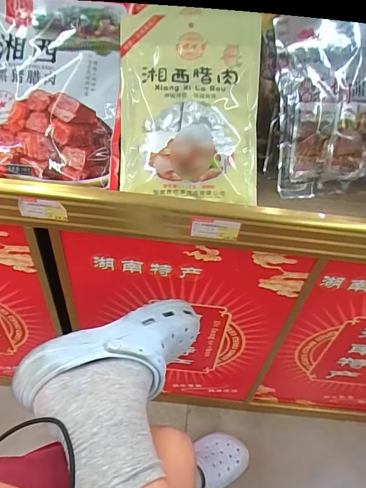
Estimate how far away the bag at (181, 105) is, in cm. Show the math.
Opposite edges: (189, 8), (189, 198)
True size ~ 27.1 cm
Size in the image = 198 - 8 = 190 px
Focal length ~ 360 px
Depth = focal length * true size / size in the image = 360 * 27.1 / 190 = 51.3 cm
